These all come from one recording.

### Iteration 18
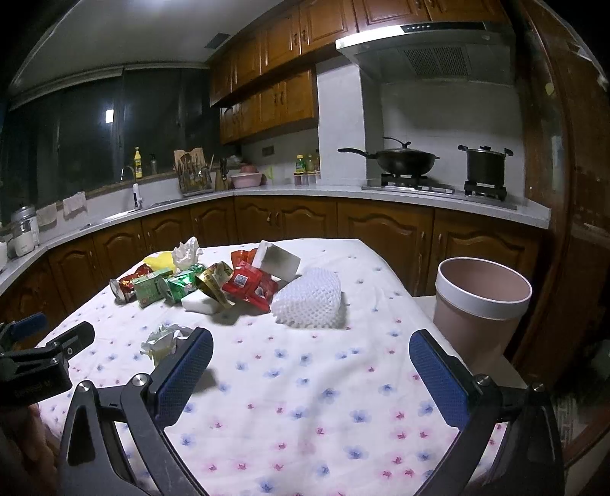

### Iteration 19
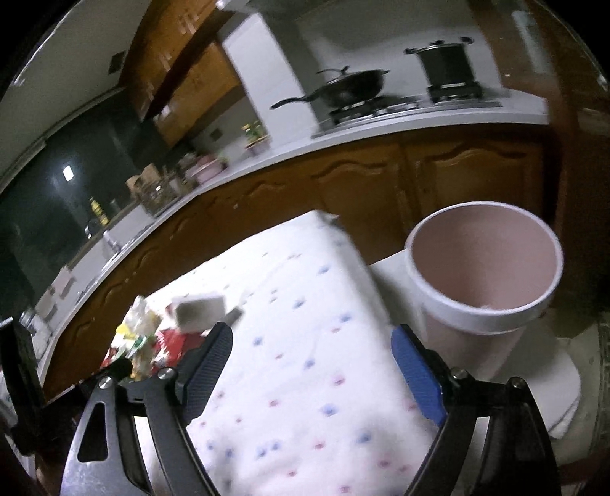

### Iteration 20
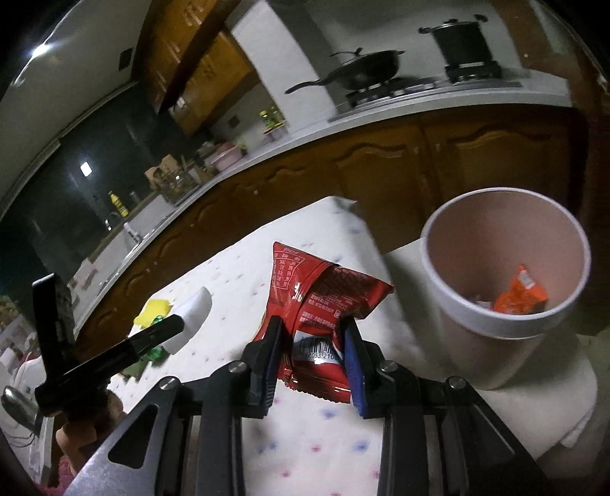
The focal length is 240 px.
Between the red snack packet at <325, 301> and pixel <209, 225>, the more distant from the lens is pixel <209, 225>.
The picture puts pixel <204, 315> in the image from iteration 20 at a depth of 8.1 inches.
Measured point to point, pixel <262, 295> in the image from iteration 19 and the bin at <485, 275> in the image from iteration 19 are 14.5 inches apart.
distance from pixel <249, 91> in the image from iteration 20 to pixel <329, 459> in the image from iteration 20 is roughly 76.2 inches
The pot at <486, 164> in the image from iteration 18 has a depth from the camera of 29.8 inches.
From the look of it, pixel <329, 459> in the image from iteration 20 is 5.3 inches from the camera.
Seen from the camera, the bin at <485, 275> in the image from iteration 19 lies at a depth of 12.2 inches.
